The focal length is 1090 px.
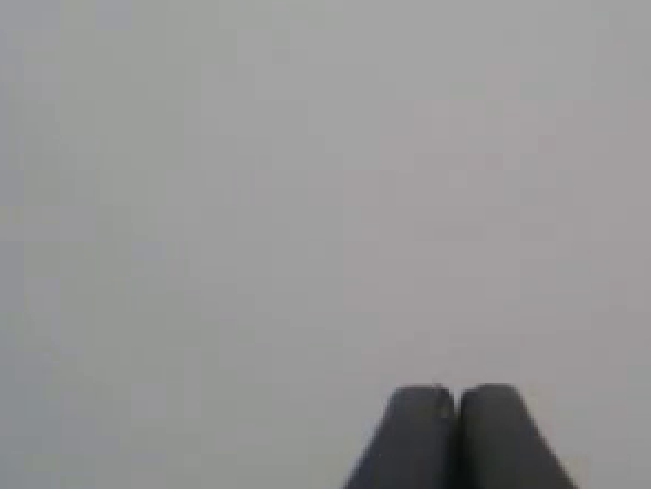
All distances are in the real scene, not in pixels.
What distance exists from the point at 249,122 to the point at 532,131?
15.0 centimetres

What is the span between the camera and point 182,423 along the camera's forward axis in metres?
0.610

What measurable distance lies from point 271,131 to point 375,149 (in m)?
0.055

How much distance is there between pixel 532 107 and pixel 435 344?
13.8 cm

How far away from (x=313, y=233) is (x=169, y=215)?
0.076 m

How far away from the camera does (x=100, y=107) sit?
1.886 feet

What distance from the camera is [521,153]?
576 mm

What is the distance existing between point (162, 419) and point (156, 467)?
0.092 ft

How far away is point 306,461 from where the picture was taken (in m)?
0.604

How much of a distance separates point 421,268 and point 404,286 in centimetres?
1.3

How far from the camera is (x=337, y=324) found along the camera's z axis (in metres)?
0.590

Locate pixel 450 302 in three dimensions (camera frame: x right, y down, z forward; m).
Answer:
(0.067, 0.031, 0.585)

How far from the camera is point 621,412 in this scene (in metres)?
0.625

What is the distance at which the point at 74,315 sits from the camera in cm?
60.3

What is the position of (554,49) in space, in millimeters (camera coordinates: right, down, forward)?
(121, -103, 565)

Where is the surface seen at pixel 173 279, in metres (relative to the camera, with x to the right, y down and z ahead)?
(-0.079, 0.018, 0.594)

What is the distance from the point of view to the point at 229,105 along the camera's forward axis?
572 mm

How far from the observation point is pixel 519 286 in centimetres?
59.1
